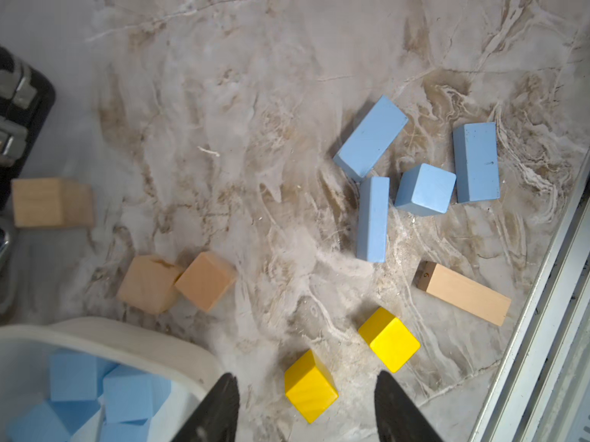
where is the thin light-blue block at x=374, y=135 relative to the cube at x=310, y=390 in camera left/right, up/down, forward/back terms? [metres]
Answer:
0.051 right, then 0.181 up, then 0.019 forward
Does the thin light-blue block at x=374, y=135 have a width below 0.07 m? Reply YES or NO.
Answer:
YES
